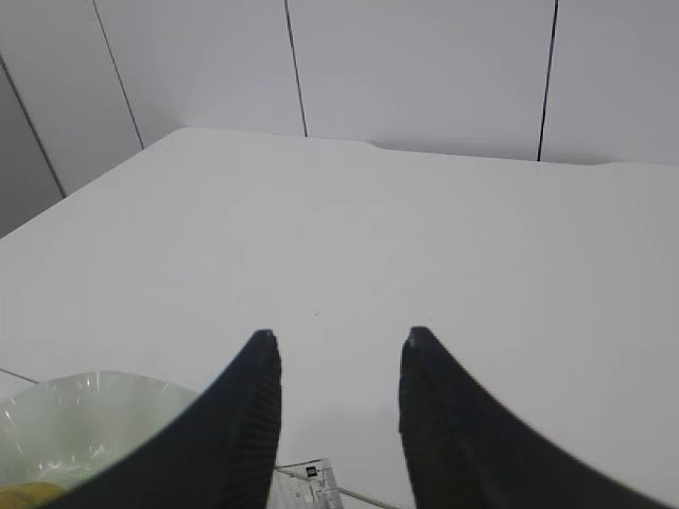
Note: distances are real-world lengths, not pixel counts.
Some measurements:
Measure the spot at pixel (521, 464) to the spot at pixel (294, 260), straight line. Best guess: 22.9 in.
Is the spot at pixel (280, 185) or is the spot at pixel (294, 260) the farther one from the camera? The spot at pixel (280, 185), by depth.
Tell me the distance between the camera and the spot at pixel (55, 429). It's roughly 16.7 in from the lens.
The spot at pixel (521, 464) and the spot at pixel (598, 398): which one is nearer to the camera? The spot at pixel (521, 464) is closer.
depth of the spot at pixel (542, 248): 24.0 in or so.
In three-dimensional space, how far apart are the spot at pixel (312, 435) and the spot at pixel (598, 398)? Somewhere around 9.3 in.
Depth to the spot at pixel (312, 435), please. Estimated at 16.9 in.
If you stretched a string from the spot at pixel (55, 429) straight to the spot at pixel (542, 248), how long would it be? ~20.5 in
